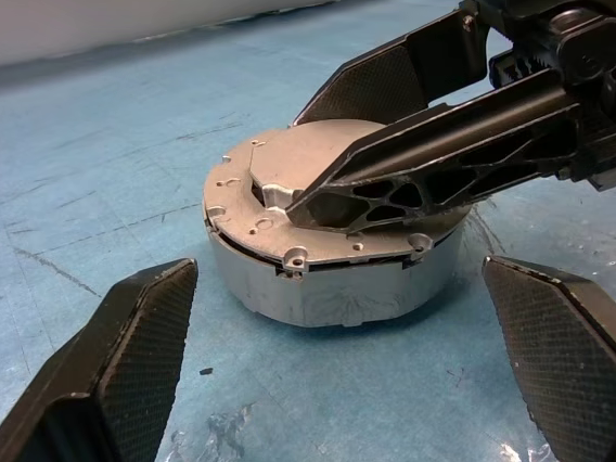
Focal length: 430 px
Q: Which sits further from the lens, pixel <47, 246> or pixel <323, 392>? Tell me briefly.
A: Ranking pixel <323, 392> and pixel <47, 246> by depth, the farther comes out as pixel <47, 246>.
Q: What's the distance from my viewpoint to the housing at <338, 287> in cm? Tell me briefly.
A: The distance between the lens and the housing at <338, 287> is 12.6 centimetres.
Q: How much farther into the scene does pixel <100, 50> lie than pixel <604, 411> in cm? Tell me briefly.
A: Pixel <100, 50> is more remote from the camera than pixel <604, 411> by 44.5 centimetres.
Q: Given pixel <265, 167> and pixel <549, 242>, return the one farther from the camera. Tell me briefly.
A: Between pixel <265, 167> and pixel <549, 242>, the greater distance from the camera belongs to pixel <549, 242>.
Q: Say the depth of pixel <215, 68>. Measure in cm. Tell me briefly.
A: Relative to the camera, pixel <215, 68> sits at a depth of 41.8 centimetres.
